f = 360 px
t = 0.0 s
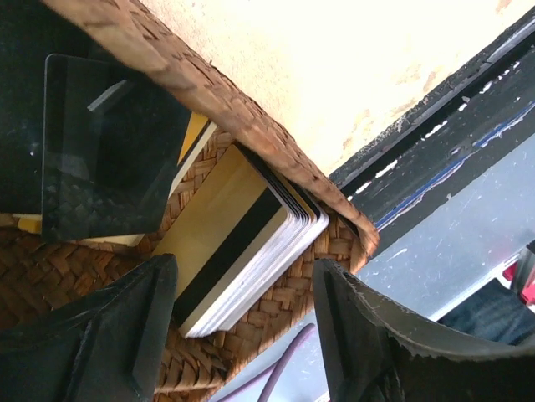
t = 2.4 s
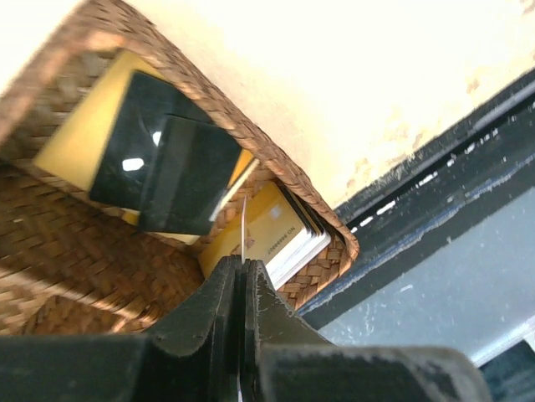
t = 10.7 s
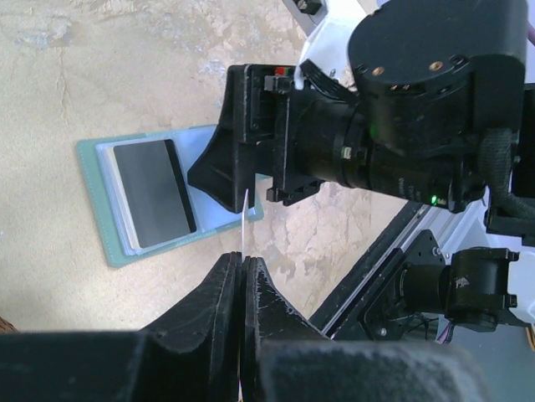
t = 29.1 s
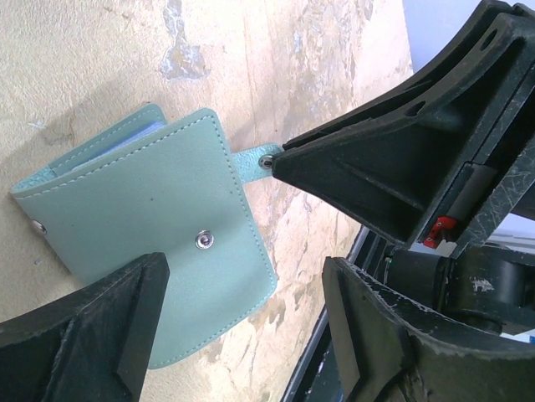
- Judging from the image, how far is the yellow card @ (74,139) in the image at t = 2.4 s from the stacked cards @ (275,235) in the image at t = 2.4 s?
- ~5.3 inches.
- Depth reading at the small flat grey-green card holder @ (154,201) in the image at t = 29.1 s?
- ~5.6 inches.
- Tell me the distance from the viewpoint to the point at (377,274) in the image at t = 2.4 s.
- ~15.2 inches.
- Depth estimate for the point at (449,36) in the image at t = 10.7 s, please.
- ~5.5 inches.
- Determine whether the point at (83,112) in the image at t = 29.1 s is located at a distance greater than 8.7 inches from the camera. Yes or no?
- No.
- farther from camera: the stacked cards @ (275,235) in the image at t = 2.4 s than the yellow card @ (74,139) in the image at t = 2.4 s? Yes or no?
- Yes.
